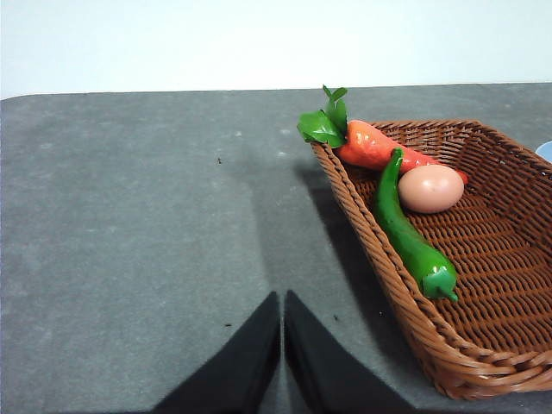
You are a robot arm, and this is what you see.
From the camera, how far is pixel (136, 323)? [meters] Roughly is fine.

0.27 m

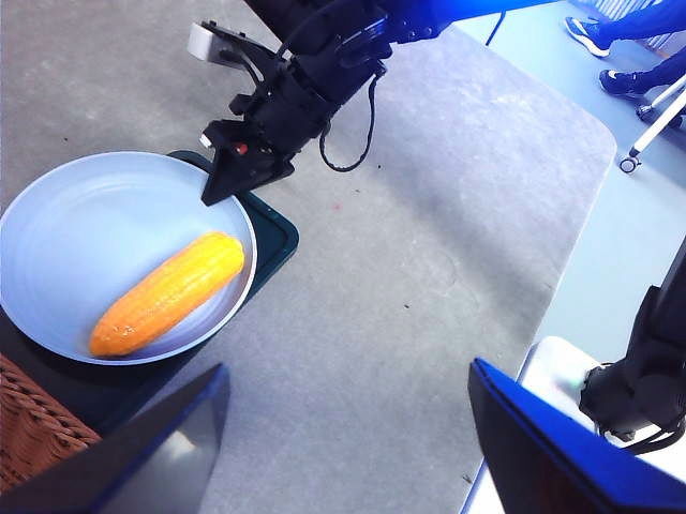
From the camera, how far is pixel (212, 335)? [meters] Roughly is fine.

0.42 m

